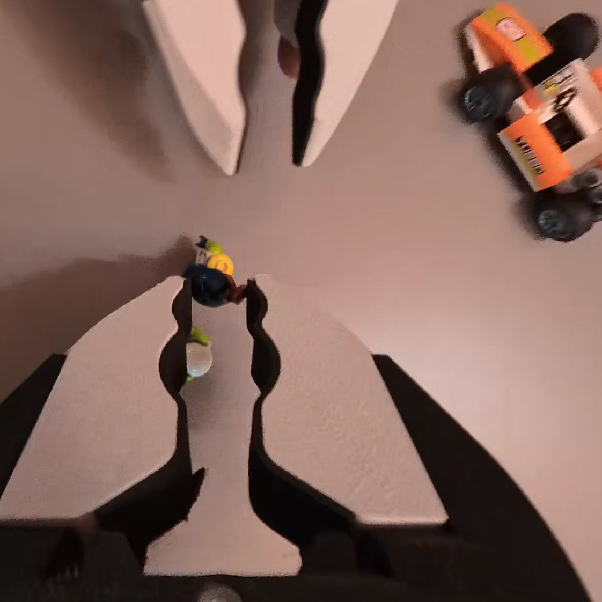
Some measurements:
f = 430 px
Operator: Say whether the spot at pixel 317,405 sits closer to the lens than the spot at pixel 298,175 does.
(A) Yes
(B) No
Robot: A
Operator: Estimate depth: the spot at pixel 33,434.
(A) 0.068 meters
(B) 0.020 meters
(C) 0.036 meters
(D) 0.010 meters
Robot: A
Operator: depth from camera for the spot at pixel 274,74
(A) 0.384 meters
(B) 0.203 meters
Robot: B
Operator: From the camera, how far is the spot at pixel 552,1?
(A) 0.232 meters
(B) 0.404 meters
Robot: A
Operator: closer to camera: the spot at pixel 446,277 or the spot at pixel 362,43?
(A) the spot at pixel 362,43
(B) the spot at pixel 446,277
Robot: A
